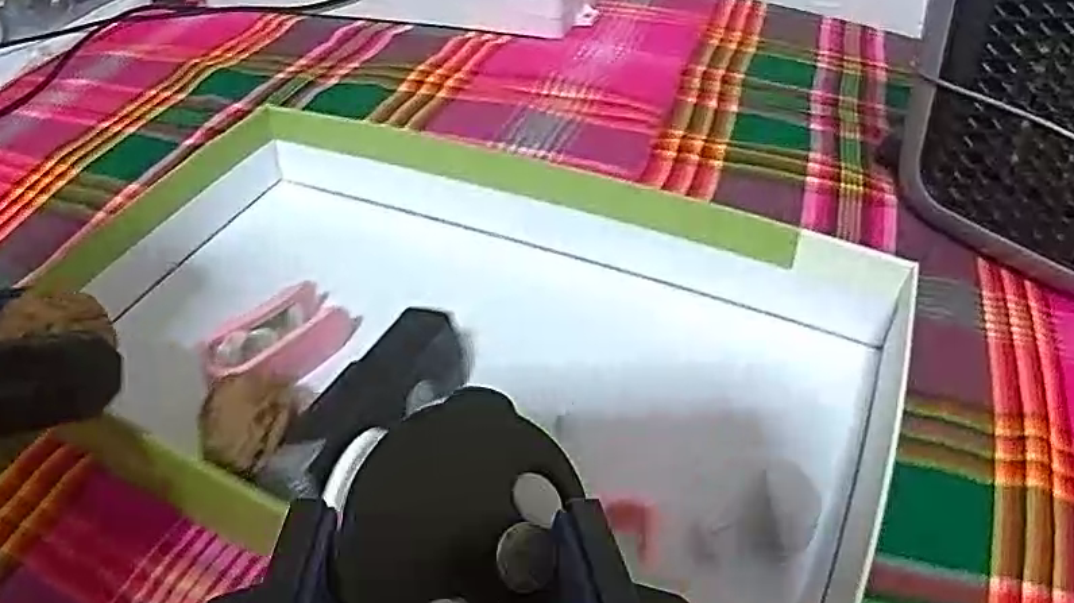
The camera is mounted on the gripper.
If a hook dragged the pink clip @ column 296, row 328 horizontally until it reached the nearer side edge of the picture, would it move right or left?
Left
Suppose two copies of the pink clip slid sideways at the same speed in opposite directions. Which way, left or right, is the one that exits the photo last going?
Right
